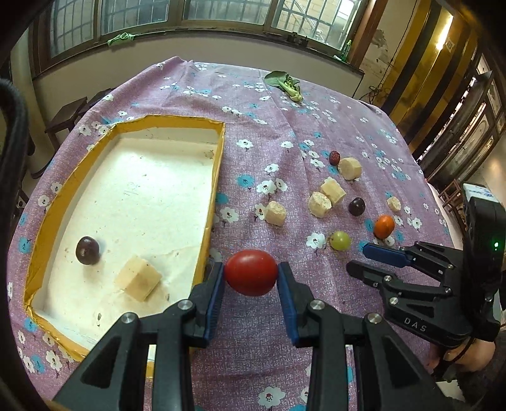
Query: how wide would u say the red tomato at (250, 271) is
In centimeters, please. Round it.
Result: 3
Query: How far is the green grape at (340, 240) from where the picture was taken, in centimeters? Round it.
Result: 21
Query: How far is the yellow-rimmed tray at (141, 193) from where the picture was taken, in centimeters? Round it.
Result: 21
Query: closest to cam between the red tomato at (250, 271) and the dark cherry at (87, 250)?
Result: red tomato
